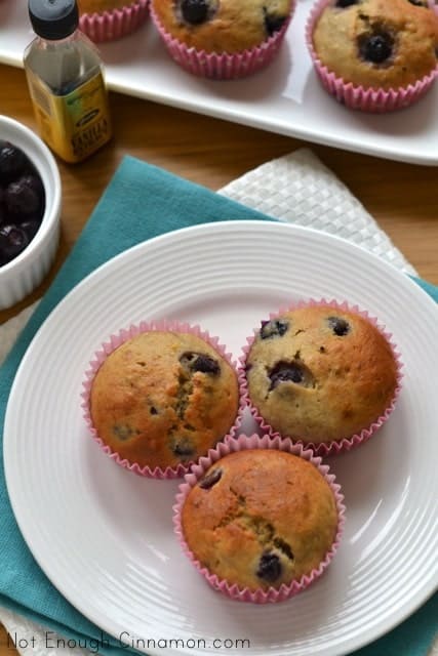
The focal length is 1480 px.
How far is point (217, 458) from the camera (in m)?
0.61
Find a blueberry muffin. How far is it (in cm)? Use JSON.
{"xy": [261, 519], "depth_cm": 57.7}
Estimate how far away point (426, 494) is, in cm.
62.0
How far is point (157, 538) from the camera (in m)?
0.62
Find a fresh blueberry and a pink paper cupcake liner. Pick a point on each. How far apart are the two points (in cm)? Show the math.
Fresh blueberry: at (200, 363), depth ≈ 61.4 cm
Pink paper cupcake liner: at (241, 446), depth ≈ 61.0 cm
Offset in the image plane ≈ 3.8 cm
Depth offset = 61.4 - 61.0 = 0.4 cm
Distance = √(offset in the image plane² + depth offset²) = √(3.8² + 0.4²) = 3.8 cm
